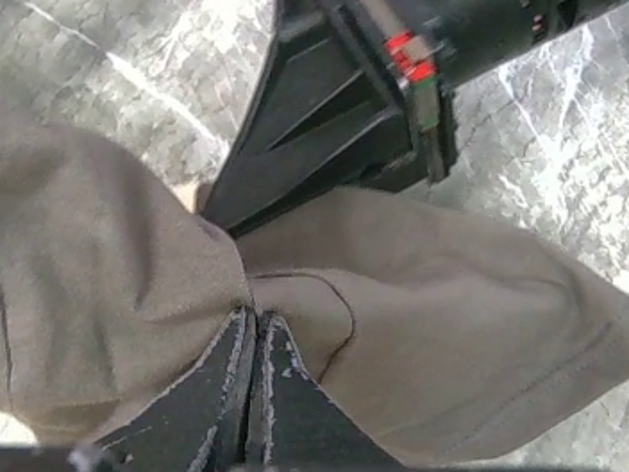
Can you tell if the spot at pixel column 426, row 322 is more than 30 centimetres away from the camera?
no
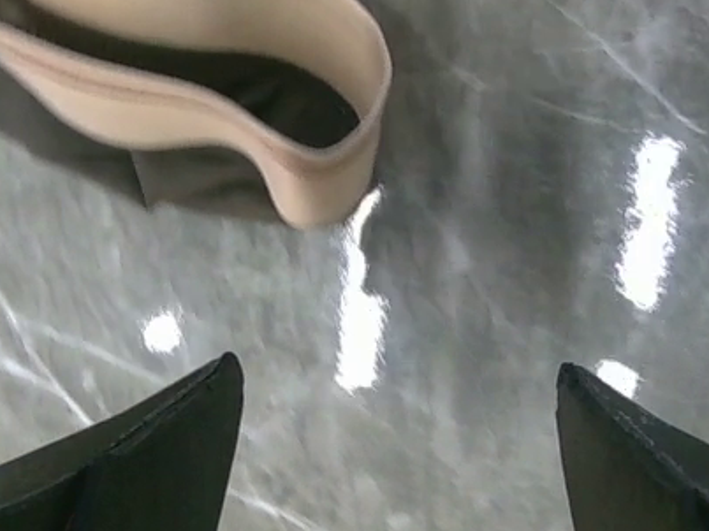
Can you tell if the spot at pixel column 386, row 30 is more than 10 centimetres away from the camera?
yes
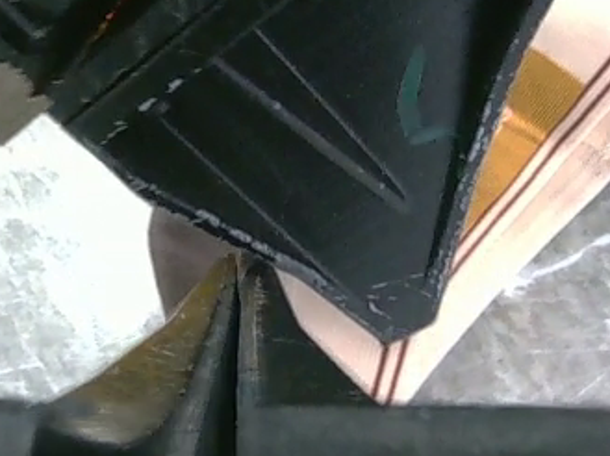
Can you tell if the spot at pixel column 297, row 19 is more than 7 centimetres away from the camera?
yes
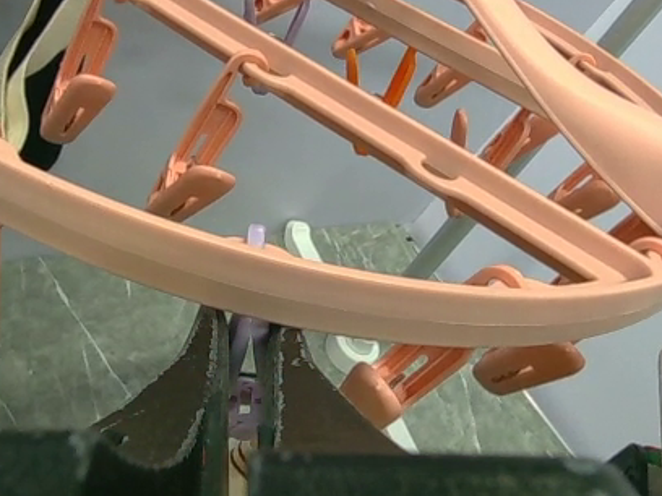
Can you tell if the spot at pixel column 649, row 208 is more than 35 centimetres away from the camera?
no
